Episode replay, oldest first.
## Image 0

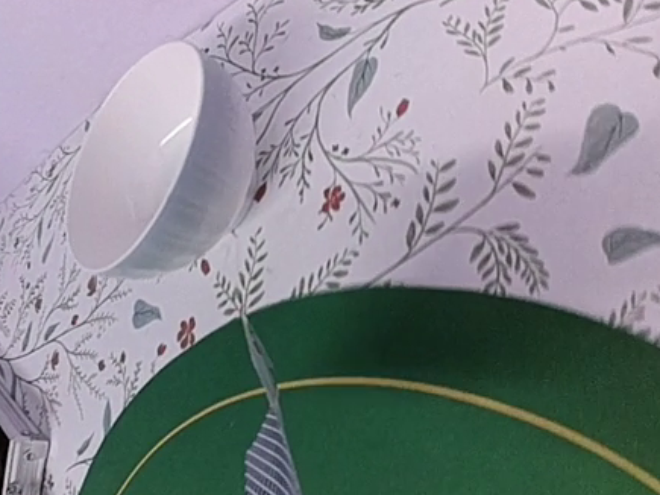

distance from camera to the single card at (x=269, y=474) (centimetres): 9
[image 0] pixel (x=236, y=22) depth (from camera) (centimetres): 32
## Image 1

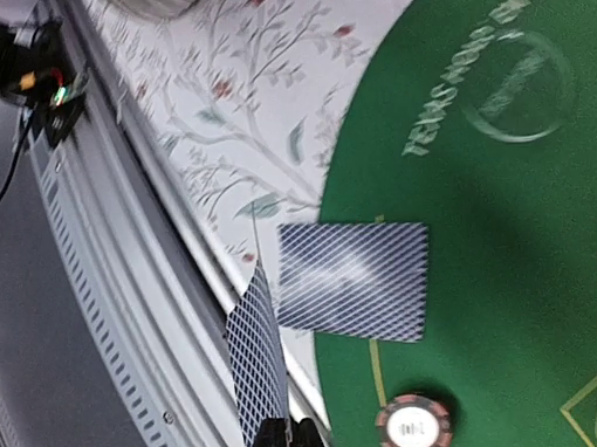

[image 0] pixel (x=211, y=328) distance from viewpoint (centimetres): 25
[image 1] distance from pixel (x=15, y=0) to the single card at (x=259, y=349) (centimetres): 66
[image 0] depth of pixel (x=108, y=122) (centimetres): 26
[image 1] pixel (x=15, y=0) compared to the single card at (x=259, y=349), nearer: single card at (x=259, y=349)
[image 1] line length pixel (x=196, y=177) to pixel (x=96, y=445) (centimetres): 29
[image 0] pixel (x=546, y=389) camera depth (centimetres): 15
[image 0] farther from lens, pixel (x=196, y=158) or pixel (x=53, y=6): pixel (x=53, y=6)
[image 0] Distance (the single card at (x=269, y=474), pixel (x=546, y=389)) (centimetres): 10
